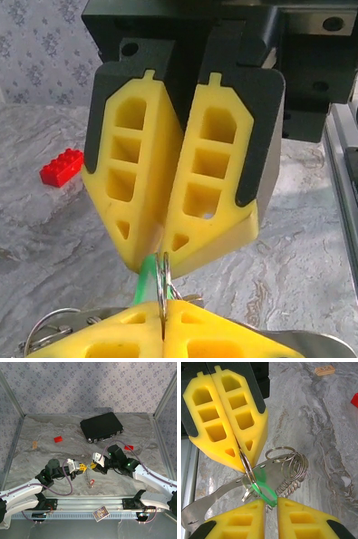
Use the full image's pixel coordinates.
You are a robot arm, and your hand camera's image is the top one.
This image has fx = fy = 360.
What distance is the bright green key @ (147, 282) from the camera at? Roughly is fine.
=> 11 cm
